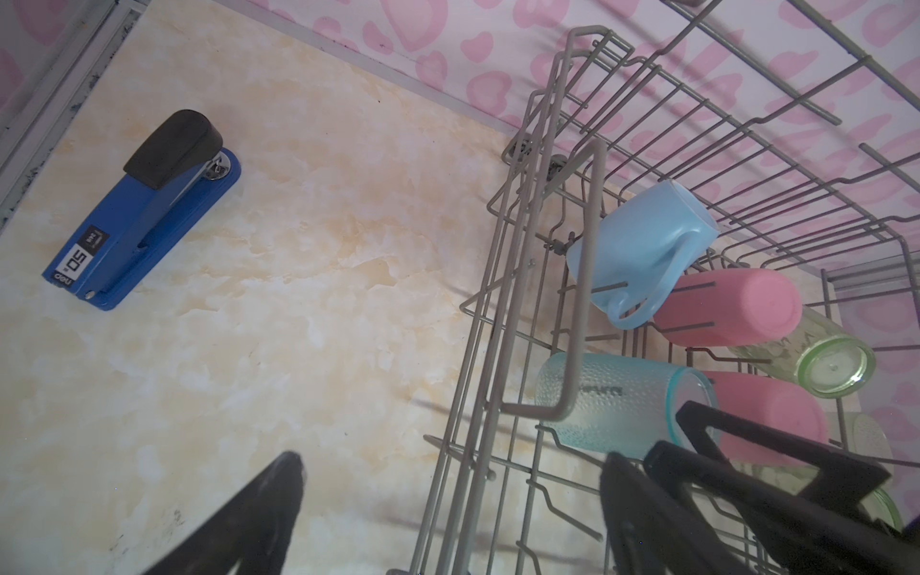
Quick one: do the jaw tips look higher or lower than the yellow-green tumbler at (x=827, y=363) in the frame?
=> The jaw tips are lower in the frame.
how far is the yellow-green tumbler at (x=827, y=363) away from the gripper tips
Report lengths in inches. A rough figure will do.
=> Looks like 17 inches.
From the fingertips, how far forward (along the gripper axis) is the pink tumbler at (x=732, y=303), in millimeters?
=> 190 millimeters.
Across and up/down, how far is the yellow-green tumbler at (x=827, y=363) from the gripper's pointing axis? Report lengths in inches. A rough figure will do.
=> It's 15 inches to the right and 4 inches down in the gripper's frame.
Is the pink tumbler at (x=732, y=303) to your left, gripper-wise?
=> no
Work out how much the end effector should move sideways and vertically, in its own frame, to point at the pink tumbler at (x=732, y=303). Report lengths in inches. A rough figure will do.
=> The alignment correction needed for the pink tumbler at (x=732, y=303) in the gripper frame is 10 inches to the right and 2 inches down.
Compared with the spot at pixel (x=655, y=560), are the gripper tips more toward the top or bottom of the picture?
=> The gripper tips are closer to the top edge than the spot at pixel (x=655, y=560).
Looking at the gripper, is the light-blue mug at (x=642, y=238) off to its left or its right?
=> Right, no doubt.
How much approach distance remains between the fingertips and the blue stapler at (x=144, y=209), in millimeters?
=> It's 168 millimeters.
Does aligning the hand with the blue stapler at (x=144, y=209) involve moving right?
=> no
